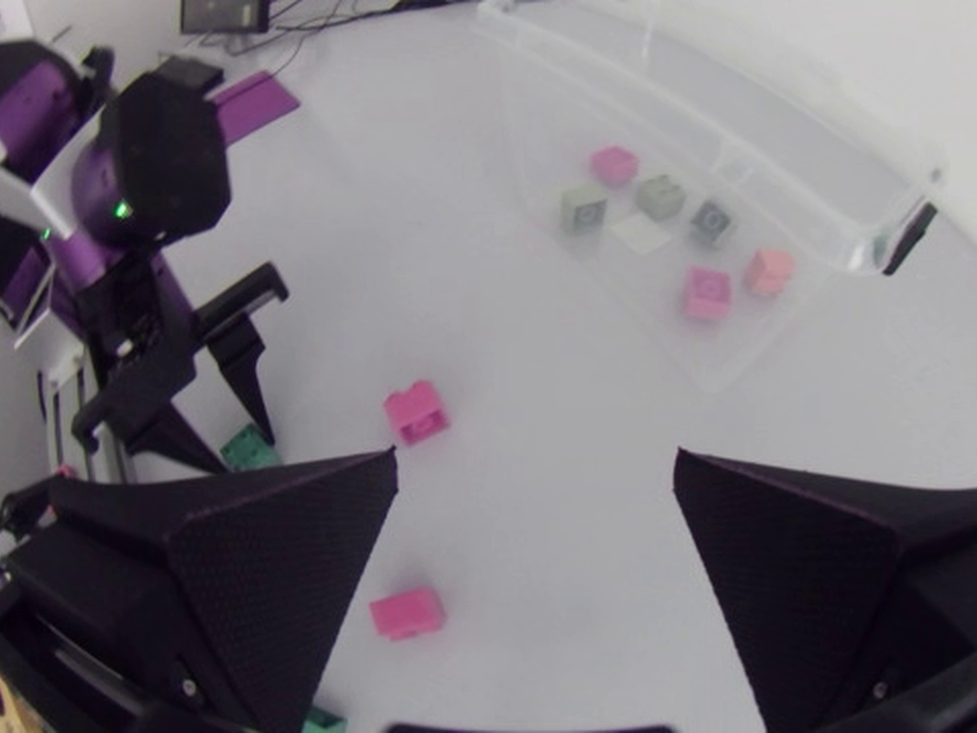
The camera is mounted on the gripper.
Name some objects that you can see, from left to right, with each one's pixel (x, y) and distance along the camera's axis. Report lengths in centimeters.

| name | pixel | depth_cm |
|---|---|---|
| green toy block | [247, 450] | 24.4 |
| pink toy block | [416, 414] | 25.2 |
| pink toy block | [418, 611] | 19.5 |
| gray toy block | [583, 208] | 30.0 |
| pink toy block | [615, 165] | 23.6 |
| gray toy block | [660, 198] | 21.9 |
| gray toy block | [713, 224] | 19.5 |
| clear plastic container | [766, 172] | 14.8 |
| pink toy block | [768, 271] | 18.4 |

